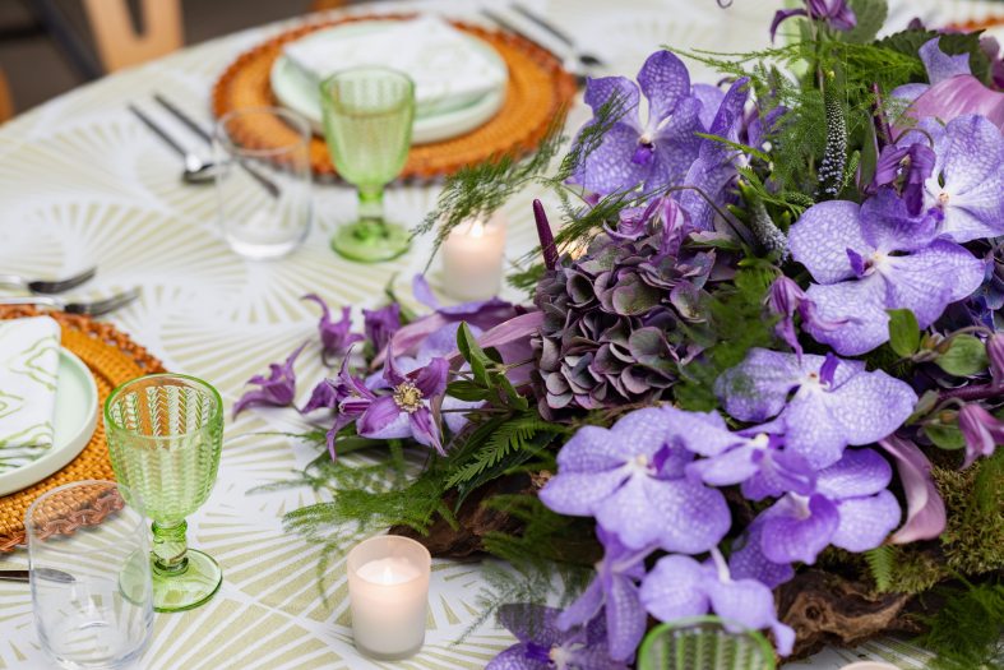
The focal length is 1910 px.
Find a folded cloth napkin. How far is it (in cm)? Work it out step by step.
Location: (410, 55)
Endpoints: (287, 45), (507, 73)
Size in pixels = √((507 - 287)² + (73 - 45)²) = 222 px
Physical size ≈ 19.8 cm
Depth = focal length × physical size / size in pixels = 1910 × 19.8 / 222 = 170.4 cm
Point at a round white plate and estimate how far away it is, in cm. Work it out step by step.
Location: (425, 125)
Endpoints: (269, 79), (499, 107)
Size in pixels = √((499 - 269)² + (107 - 79)²) = 232 px
Physical size ≈ 20.4 cm
Depth = focal length × physical size / size in pixels = 1910 × 20.4 / 232 = 167.9 cm
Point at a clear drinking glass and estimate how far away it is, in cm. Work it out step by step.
Location: (169, 474)
Endpoints: (156, 374), (184, 609)
Size in pixels = √((184 - 156)² + (609 - 374)²) = 237 px
Physical size ≈ 15.3 cm
Depth = focal length × physical size / size in pixels = 1910 × 15.3 / 237 = 123.3 cm
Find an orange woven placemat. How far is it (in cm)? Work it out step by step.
Location: (425, 160)
Endpoints: (213, 101), (568, 104)
Size in pixels = √((568 - 213)² + (104 - 101)²) = 355 px
Physical size ≈ 31.7 cm
Depth = focal length × physical size / size in pixels = 1910 × 31.7 / 355 = 170.6 cm
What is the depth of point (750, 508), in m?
1.162
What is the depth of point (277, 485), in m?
1.320
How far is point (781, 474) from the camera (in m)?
1.116
